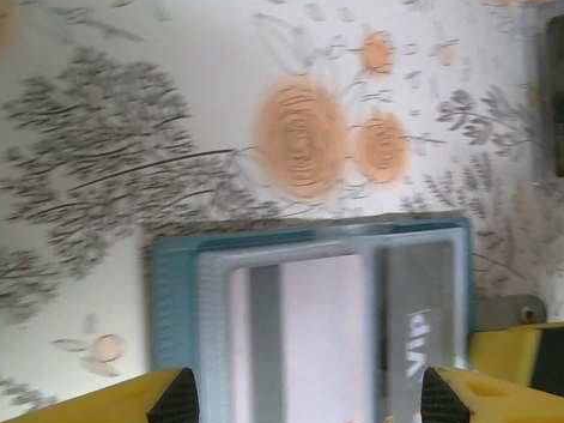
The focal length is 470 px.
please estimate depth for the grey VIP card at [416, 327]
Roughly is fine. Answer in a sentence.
The z-distance from the camera to the grey VIP card at [416, 327] is 19 cm.
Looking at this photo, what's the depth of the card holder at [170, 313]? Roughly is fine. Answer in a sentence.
The camera's distance to the card holder at [170, 313] comes out to 13 cm.
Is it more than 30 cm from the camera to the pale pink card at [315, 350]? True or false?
false
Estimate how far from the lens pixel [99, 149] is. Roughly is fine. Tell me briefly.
Pixel [99, 149] is at a depth of 12 cm.
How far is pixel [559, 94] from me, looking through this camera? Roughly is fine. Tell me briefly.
Pixel [559, 94] sits 26 cm from the camera.
